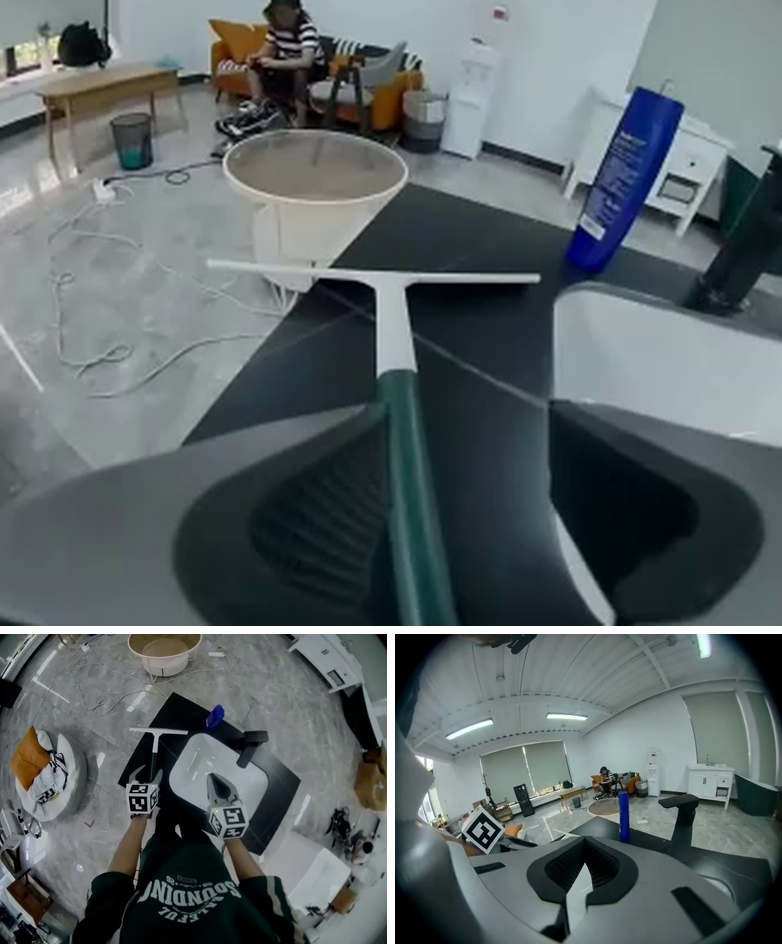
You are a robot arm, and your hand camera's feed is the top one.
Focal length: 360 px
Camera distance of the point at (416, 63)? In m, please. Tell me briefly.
Its depth is about 2.42 meters.

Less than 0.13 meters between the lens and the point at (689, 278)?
no

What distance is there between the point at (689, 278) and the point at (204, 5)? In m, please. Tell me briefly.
4.27 meters or so.

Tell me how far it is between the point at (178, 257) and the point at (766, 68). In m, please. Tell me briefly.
Close to 3.92 meters.

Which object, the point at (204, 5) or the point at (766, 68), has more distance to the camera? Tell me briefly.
I'd go with the point at (204, 5).

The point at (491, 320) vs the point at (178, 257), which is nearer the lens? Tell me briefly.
The point at (491, 320), it seems.

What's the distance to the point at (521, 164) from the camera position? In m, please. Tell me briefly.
Roughly 2.56 meters from the viewpoint.

